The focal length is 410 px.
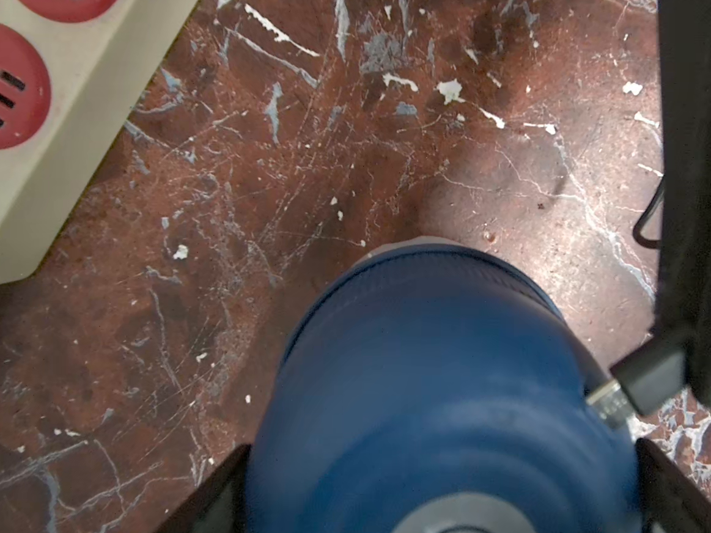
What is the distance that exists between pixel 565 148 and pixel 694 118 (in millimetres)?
116

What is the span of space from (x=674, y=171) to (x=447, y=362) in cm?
5.2

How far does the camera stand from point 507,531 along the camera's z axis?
0.069 m

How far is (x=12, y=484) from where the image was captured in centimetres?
21.1

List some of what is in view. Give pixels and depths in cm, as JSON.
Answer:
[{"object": "plug", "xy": [649, 374], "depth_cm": 6.5}]

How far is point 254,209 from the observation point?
180 millimetres

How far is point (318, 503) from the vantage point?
0.074m

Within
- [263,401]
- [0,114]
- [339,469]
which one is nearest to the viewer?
[339,469]

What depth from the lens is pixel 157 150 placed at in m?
0.179

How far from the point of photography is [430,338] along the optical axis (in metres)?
0.076

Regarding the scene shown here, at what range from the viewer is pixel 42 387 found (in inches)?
7.93

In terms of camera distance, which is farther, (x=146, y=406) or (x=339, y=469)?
(x=146, y=406)

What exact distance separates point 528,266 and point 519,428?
4.75 inches

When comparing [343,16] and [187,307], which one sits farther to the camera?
[187,307]

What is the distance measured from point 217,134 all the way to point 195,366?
0.092 metres

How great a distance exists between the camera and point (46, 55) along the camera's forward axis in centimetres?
14.7

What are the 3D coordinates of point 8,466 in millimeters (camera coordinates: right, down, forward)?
(-139, 75, 209)

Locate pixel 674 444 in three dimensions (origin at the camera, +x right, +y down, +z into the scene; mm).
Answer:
(159, 84, 184)
